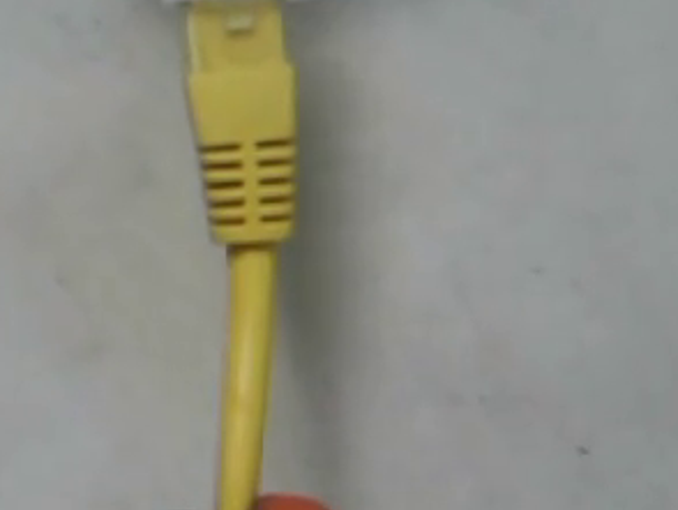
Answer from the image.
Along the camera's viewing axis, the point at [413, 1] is 0.146 metres out.
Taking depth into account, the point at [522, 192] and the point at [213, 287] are 0.041 metres apart.
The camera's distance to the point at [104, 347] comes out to 0.148 metres.
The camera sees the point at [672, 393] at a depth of 0.152 metres.
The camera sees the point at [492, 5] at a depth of 0.146 metres.
